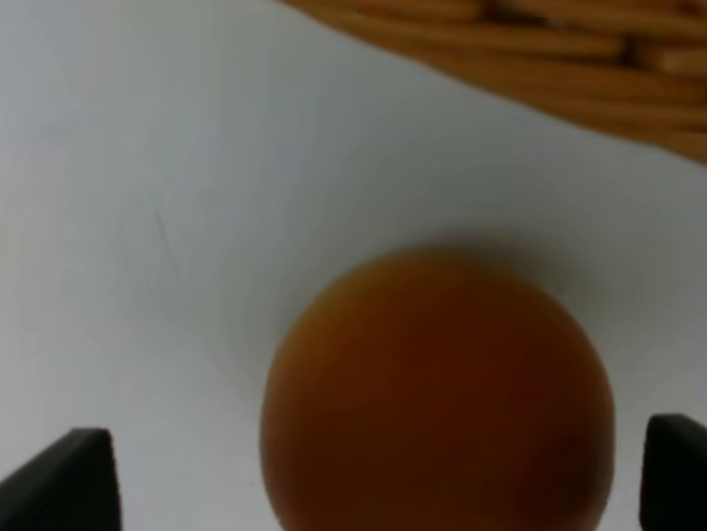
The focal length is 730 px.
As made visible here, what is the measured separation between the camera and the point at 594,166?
14.9 cm

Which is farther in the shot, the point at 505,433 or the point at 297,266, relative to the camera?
the point at 297,266

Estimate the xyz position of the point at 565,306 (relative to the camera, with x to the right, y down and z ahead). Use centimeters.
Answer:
(4.5, 0.9, 15.5)

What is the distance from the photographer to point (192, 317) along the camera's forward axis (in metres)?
0.152

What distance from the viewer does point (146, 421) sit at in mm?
156

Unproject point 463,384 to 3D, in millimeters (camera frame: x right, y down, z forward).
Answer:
(17, 19, 115)

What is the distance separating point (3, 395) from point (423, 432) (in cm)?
9.3

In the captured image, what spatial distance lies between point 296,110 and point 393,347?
5.4 centimetres

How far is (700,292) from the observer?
156 millimetres

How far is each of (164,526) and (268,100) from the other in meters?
0.095

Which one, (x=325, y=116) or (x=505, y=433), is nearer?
(x=505, y=433)

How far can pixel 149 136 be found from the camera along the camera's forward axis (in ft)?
0.472

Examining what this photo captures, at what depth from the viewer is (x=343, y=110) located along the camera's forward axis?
14.5 cm

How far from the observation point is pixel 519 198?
0.150 meters

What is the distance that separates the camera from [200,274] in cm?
15.0

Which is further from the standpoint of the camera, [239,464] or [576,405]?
[239,464]

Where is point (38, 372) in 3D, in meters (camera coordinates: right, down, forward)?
(-0.065, 0.022, 0.153)

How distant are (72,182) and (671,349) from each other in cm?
12.9

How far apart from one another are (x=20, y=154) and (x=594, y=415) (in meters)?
0.117

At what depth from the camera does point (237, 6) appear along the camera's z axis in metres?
0.140

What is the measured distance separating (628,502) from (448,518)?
0.072 meters
